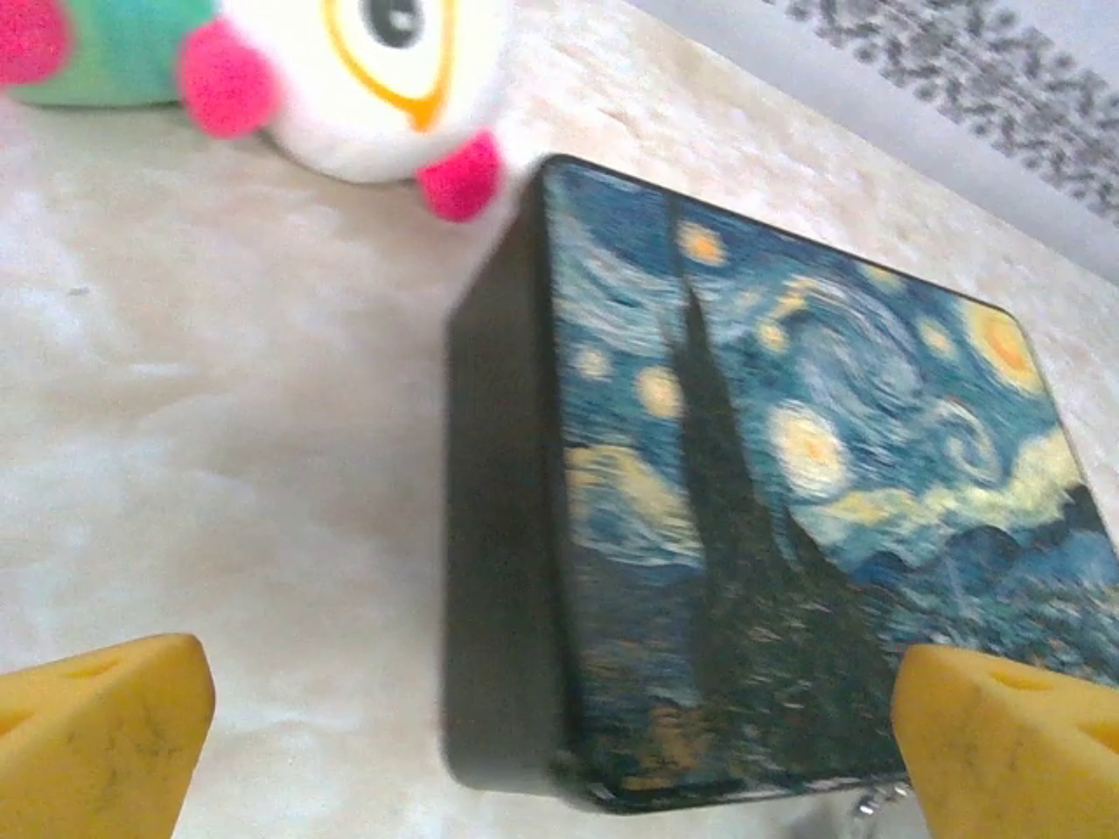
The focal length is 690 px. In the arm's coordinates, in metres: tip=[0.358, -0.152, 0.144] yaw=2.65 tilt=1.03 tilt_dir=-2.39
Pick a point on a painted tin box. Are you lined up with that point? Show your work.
Painted tin box: at (787, 507)
Going straight down, the gripper lands at: (331, 733)
Offset right in the picture: about 0.096 m
Offset up in the picture: about 0.057 m
Picture right, in the arm's axes = (cos(yaw), sin(yaw)) = (cos(2.65), sin(2.65)) = (-0.882, 0.472)
Picture up, in the arm's axes = (-sin(yaw), cos(yaw)) = (-0.472, -0.882)
Move = offset right * picture right + offset up * picture up = 0.096 * (-0.882, 0.472) + 0.057 * (-0.472, -0.882) = (-0.112, -0.005) m
New position = tip + move = (0.358, -0.152) + (-0.112, -0.005) = (0.246, -0.157) m
Length of the move = sqrt((-0.112)^2 + (-0.005)^2) = 0.112 m
Lined up (within 0.02 m)? 0.112 >= 0.02, so no
